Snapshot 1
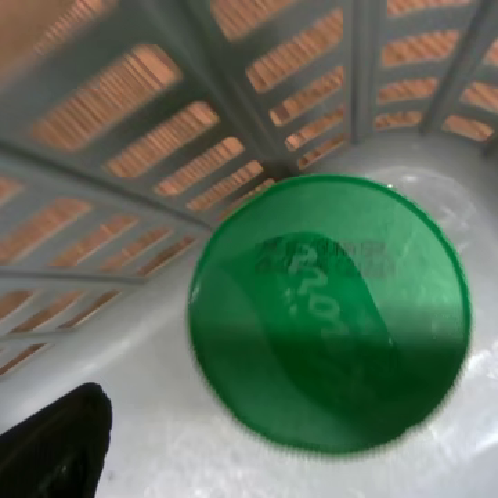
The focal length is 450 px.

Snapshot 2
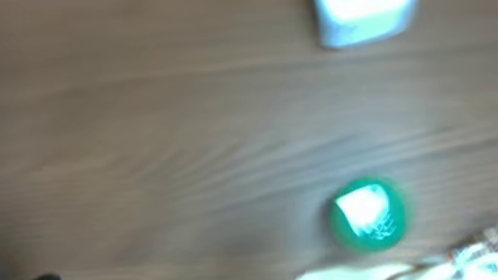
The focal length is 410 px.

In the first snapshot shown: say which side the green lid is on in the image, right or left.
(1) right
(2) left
1

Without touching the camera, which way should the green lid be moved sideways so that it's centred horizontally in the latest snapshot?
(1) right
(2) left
2

